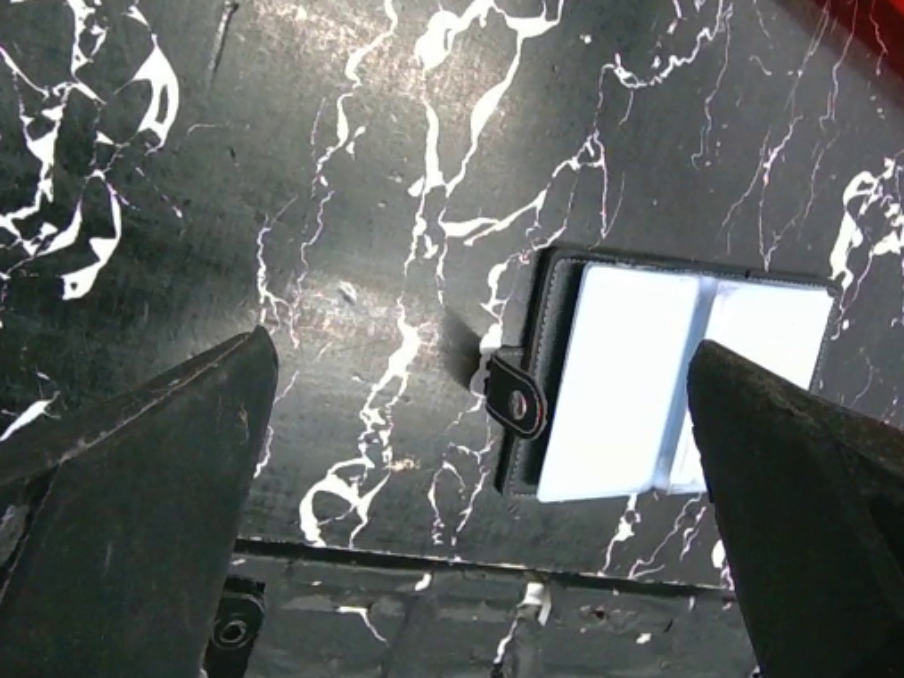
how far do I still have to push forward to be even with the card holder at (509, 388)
Approximately 4.2cm.

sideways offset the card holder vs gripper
Should be 0.9cm to the right.

